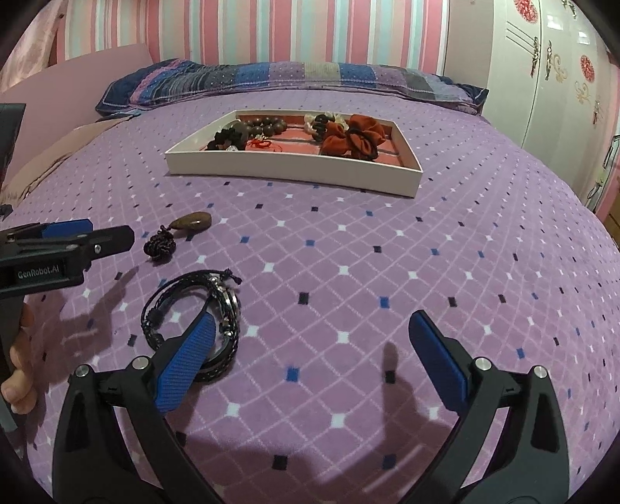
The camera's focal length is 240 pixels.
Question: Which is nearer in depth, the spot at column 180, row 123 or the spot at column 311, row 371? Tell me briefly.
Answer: I'd say the spot at column 311, row 371.

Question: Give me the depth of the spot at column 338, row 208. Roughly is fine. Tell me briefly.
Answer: Maybe 9 inches.

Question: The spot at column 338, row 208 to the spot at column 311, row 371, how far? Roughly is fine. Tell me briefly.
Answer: Roughly 6 inches in a straight line.

